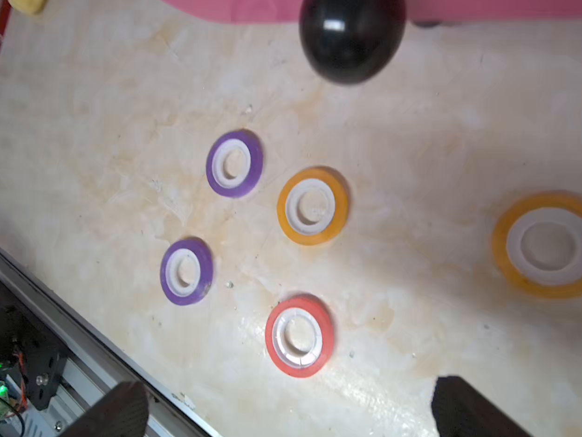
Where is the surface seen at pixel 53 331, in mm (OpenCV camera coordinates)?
(-281, 125, 361)

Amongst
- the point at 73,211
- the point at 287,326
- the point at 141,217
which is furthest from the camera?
the point at 73,211

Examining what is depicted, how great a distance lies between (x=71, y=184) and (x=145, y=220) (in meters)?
0.144

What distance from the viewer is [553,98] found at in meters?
0.194

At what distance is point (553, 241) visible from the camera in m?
0.185

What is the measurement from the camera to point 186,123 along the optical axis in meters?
0.320

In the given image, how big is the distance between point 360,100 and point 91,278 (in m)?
0.336

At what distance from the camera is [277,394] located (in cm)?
24.3

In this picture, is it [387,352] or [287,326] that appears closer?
[387,352]

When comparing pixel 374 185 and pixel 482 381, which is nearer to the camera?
pixel 482 381

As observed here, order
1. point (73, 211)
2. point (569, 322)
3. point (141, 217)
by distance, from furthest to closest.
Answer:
point (73, 211) → point (141, 217) → point (569, 322)

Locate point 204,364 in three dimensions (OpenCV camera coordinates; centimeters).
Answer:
(-7.7, 12.2, 27.5)

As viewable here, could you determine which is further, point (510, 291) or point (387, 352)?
point (387, 352)

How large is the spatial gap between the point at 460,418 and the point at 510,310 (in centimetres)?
13.6

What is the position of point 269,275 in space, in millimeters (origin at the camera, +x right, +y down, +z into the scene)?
(-18, 45, 259)

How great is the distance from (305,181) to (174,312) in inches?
6.77

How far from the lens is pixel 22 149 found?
1.467ft

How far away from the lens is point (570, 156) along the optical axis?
18.7cm

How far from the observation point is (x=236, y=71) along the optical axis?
0.987 ft

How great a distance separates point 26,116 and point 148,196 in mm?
292

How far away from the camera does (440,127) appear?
21.9 cm

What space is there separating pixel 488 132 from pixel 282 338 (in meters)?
0.199

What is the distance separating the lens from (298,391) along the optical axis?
0.777 ft
